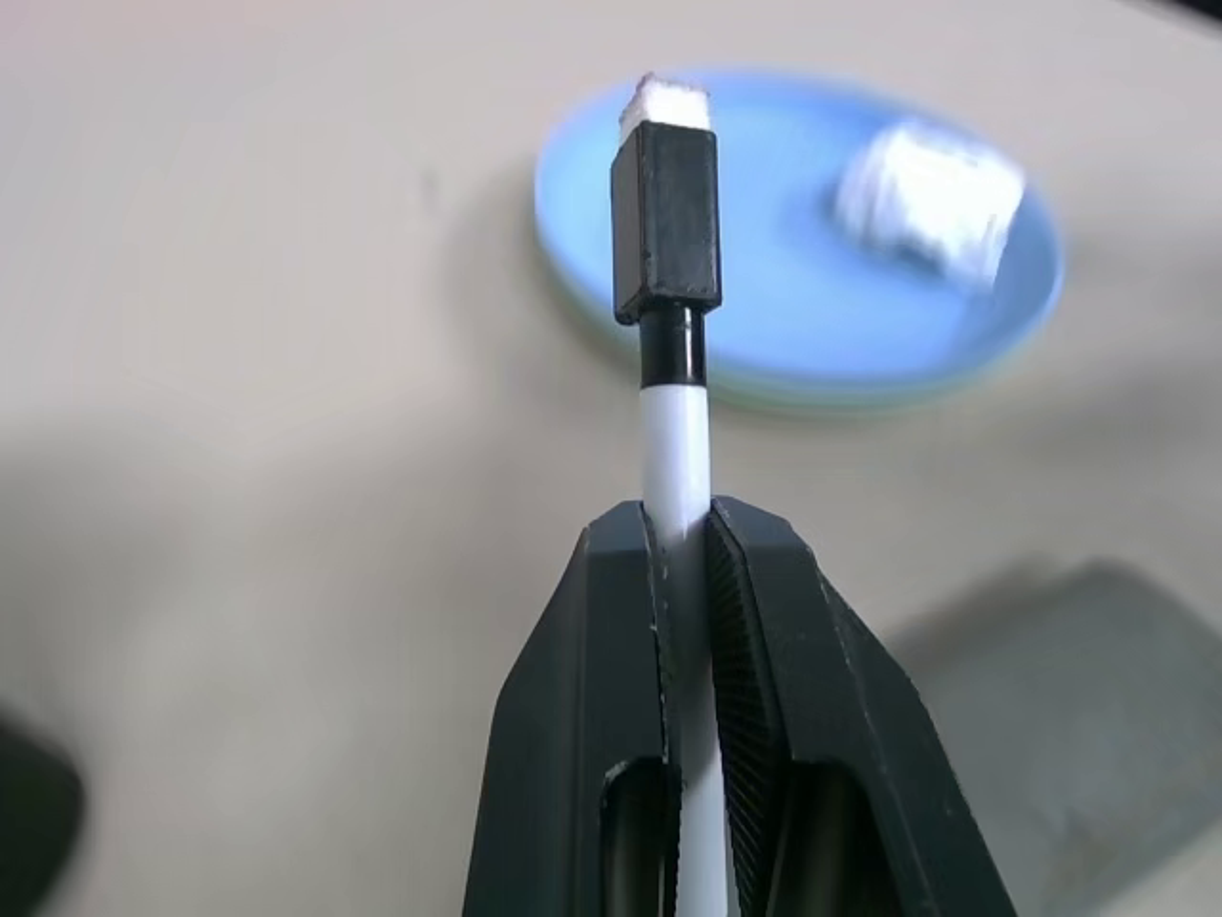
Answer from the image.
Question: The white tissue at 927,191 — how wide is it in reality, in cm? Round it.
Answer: 6 centimetres.

